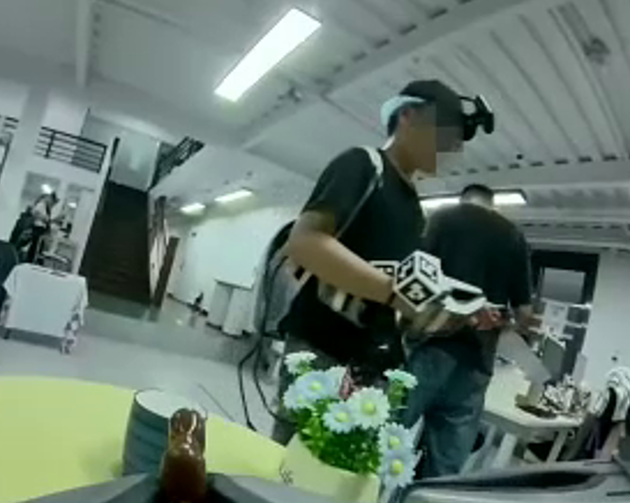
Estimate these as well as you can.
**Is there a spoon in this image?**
nope

**Where in the image do you see the cup, and how far from the camera (in meters)? Don't guess: give n/a if it isn't shown.**
151,425, 0.27 metres

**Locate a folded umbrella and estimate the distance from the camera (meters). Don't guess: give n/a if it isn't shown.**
n/a

